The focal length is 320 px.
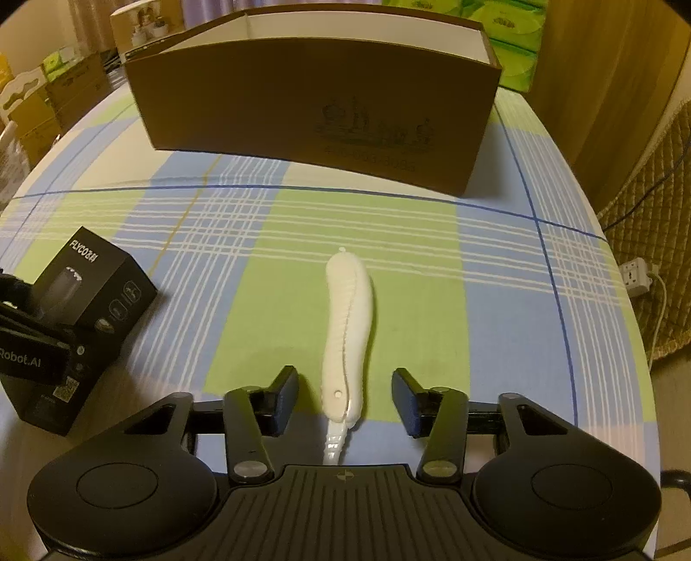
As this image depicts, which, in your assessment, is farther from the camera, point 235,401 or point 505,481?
point 235,401

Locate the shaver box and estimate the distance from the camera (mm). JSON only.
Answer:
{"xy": [90, 297], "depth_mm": 144}

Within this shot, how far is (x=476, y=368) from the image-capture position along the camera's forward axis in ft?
0.561

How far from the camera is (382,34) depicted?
12.44 inches

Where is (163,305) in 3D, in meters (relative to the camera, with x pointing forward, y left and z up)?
(0.194, 0.120, -0.004)

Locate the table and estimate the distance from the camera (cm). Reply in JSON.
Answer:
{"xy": [510, 302], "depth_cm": 19.4}

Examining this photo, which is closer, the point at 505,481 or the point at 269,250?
the point at 505,481

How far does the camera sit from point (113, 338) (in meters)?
0.166

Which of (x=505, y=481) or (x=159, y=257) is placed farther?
(x=159, y=257)

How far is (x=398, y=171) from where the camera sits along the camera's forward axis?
24.3 centimetres

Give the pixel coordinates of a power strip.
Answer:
(635,276)

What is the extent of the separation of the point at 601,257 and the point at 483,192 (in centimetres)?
12.8

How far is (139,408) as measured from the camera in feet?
0.511

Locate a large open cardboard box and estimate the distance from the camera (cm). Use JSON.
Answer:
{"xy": [319, 108], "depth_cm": 21.3}

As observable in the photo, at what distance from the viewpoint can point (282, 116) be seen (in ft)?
0.749

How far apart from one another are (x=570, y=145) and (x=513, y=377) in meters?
0.710

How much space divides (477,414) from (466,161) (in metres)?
0.196

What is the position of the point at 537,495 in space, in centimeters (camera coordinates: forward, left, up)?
(4.4, -3.7, -3.7)

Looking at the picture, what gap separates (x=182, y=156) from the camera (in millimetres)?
285

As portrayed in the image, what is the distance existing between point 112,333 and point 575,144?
34.76 inches

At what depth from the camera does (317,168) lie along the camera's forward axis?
0.263 metres
